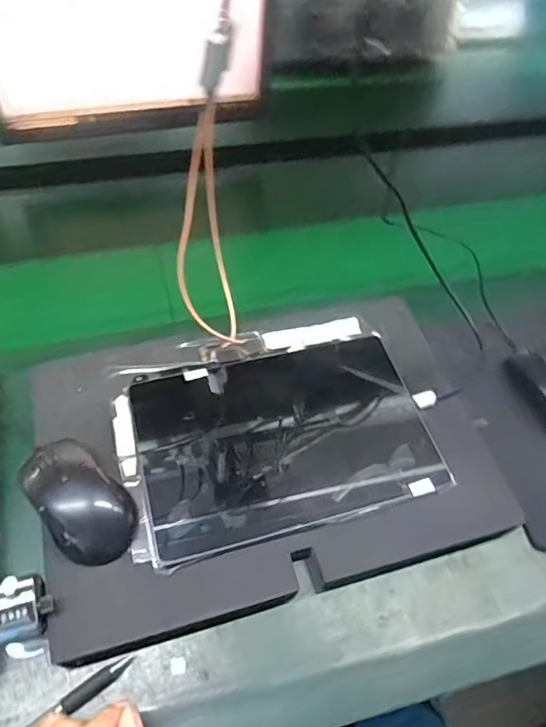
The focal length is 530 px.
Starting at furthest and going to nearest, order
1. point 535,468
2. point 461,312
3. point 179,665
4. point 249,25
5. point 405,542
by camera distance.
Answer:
point 249,25 > point 461,312 > point 535,468 > point 405,542 > point 179,665

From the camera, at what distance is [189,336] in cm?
54.0

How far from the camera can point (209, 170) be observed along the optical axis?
49.6 centimetres

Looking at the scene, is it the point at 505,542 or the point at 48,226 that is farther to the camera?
the point at 48,226

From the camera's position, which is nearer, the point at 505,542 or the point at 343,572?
the point at 343,572

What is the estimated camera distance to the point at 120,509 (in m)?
0.417

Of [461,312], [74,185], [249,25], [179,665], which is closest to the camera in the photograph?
[179,665]

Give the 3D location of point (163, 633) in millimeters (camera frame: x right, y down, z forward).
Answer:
(-80, 197, 384)

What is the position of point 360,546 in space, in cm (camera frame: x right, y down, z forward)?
(7.1, 14.9, 43.1)

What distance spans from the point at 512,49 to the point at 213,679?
6.615 ft

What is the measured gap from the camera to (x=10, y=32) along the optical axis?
0.603 metres

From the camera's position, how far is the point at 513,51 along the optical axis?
1.736 metres

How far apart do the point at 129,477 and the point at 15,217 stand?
53.9 centimetres

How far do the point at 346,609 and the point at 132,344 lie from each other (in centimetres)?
31.3

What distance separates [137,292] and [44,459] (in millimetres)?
300

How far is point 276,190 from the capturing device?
33.64 inches

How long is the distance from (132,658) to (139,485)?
0.128m

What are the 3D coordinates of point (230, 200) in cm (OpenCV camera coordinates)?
(-7.1, -26.9, 87.5)

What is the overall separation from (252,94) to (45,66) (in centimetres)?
26.8

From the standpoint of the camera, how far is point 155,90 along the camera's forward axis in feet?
2.298

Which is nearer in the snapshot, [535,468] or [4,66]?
[535,468]

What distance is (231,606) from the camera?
0.403m

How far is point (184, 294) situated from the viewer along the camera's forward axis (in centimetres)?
52.3
